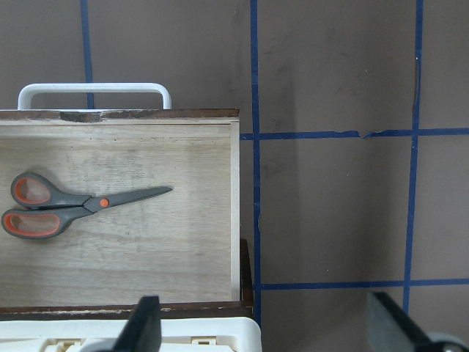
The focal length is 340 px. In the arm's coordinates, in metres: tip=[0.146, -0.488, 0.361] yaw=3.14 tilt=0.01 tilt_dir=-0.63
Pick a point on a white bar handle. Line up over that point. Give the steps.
White bar handle: pixel (30, 91)
Spot straight below the gripper: (247, 194)
Error right in the picture ~ -0.236 m
Error up in the picture ~ 0.138 m
Picture right, in the arm's axes = (cos(yaw), sin(yaw)) = (cos(3.14), sin(3.14)) = (-1.000, 0.002)
Picture up, in the arm's axes = (-sin(yaw), cos(yaw)) = (-0.002, -1.000)
Move = error right * picture right + error up * picture up = -0.236 * (-1.000, 0.002) + 0.138 * (-0.002, -1.000) = (0.236, -0.138) m
New position = tip + move = (0.146, -0.488) + (0.236, -0.138) = (0.382, -0.626) m
Distance to move = sqrt(0.236**2 + (-0.138)**2) = 0.273 m
Already lined up (within 0.02 m)? 0.273 >= 0.02, so no
